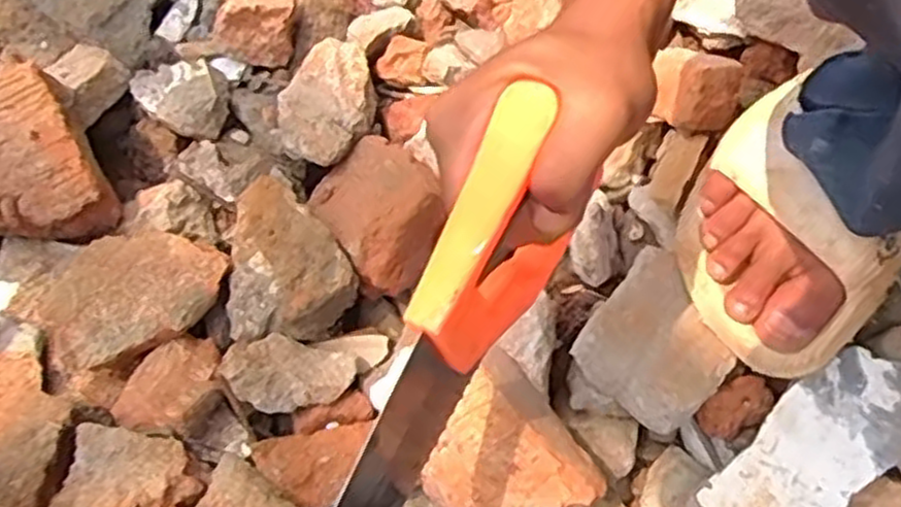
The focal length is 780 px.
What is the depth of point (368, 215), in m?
0.463
